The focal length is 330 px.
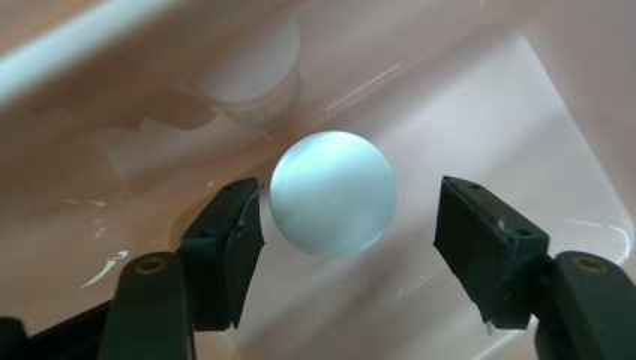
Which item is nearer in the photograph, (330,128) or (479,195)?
(479,195)

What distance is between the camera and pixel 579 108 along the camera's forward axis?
163mm

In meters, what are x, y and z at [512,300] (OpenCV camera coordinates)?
(0.043, 0.027, 0.072)

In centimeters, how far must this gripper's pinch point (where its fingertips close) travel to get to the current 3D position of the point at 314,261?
5.6

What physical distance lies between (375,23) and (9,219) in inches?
7.53

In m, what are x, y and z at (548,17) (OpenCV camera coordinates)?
(0.111, -0.078, 0.155)

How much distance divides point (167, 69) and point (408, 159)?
121 millimetres

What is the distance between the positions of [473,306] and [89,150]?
20.1 centimetres

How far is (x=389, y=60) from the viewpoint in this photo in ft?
0.515

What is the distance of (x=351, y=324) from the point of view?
161 mm

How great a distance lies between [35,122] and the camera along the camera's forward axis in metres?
0.145

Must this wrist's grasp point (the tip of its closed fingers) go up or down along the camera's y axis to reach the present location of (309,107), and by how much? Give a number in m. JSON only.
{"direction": "up", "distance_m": 0.042}

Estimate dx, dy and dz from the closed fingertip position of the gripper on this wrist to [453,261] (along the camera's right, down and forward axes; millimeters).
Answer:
(29, 16, -21)

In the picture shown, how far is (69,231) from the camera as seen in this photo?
0.149m

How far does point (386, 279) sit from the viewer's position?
0.162 meters

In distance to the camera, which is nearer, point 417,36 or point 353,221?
point 353,221

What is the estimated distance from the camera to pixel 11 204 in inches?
5.73

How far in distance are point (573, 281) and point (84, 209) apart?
17.8 cm

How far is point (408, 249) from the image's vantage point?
162mm

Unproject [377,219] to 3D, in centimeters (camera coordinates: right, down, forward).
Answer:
(1.9, 1.3, 10.4)

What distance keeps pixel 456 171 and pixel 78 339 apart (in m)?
0.157

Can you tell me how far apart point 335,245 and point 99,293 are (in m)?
0.122

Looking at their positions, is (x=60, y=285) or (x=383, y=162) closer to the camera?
(x=383, y=162)

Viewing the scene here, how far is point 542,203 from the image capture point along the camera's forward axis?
166mm

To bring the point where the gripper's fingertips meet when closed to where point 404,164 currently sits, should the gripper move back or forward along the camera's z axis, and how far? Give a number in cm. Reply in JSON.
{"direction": "forward", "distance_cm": 4.6}
